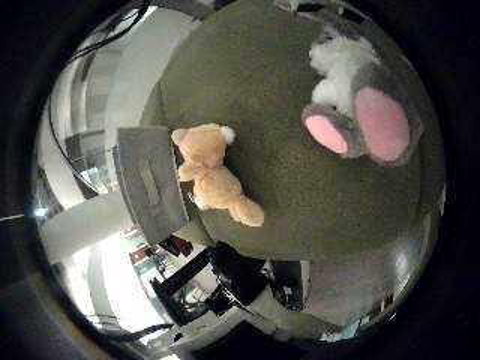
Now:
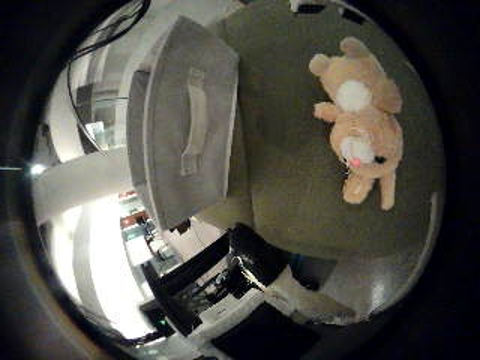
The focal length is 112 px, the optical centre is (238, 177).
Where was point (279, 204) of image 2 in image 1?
[213, 222]
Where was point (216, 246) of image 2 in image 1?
[201, 258]
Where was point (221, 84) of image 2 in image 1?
[160, 158]
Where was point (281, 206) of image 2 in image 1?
[214, 223]
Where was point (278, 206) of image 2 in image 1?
[213, 223]
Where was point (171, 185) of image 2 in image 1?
[149, 222]
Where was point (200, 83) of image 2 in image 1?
[146, 166]
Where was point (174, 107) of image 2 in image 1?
[138, 186]
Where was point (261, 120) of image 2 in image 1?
hidden
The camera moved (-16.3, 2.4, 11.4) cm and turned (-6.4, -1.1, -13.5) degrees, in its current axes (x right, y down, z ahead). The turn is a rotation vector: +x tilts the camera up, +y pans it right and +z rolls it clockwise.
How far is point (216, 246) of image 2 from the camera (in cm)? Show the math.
Match in image 1: (201, 258)
Lens distortion: too large to triangulate
Depth: about 33.4 cm
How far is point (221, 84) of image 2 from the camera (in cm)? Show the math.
Match in image 1: (160, 158)
Lens distortion: too large to triangulate
Depth: about 15.6 cm
